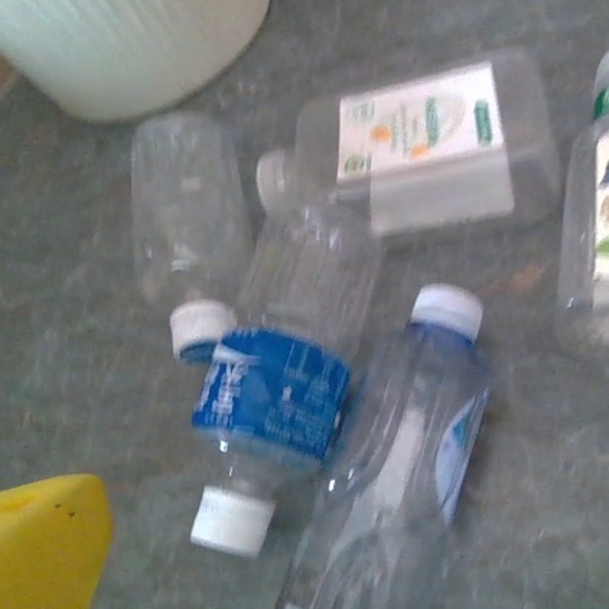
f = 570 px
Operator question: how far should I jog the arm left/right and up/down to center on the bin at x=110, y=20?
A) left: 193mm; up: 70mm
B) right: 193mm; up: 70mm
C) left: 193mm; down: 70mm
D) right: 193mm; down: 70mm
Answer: A) left: 193mm; up: 70mm
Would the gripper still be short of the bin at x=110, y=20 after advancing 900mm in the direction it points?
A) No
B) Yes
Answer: A) No
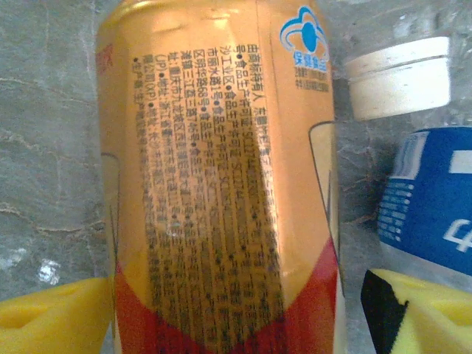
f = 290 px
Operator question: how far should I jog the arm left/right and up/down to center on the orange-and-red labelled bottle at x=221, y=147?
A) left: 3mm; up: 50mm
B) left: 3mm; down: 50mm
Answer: A) left: 3mm; up: 50mm
